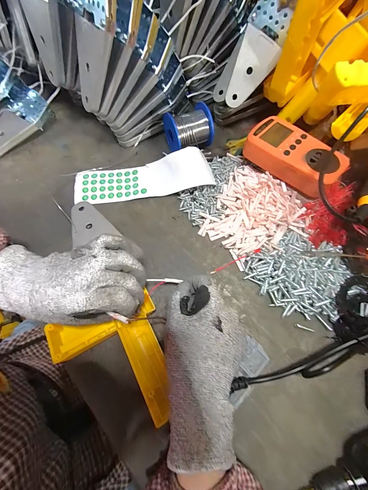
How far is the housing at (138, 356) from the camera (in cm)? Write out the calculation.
Edge pixels: (45, 326), (166, 422)
Actual size ≈ 16.8 cm
Size in pixels = √((166 − 45)² + (422 − 326)²) = 154 px
Focal length ≈ 210 px
Distance from the camera = focal length × actual size ÷ size in pixels = 210 × 16.8 ÷ 154 = 22.9 cm
